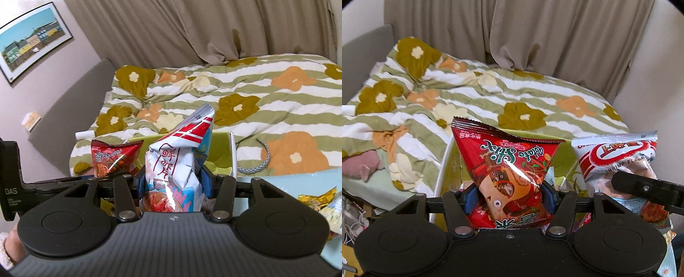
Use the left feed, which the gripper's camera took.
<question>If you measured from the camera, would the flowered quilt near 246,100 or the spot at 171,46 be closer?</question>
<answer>the flowered quilt near 246,100</answer>
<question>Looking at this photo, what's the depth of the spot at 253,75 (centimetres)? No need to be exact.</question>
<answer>81 centimetres</answer>
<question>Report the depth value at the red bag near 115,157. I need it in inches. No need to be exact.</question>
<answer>8 inches</answer>
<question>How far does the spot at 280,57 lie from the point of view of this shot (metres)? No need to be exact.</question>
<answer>0.82 metres</answer>
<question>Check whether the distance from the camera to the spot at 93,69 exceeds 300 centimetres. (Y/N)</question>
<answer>N</answer>
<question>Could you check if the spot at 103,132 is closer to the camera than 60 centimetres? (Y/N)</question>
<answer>N</answer>
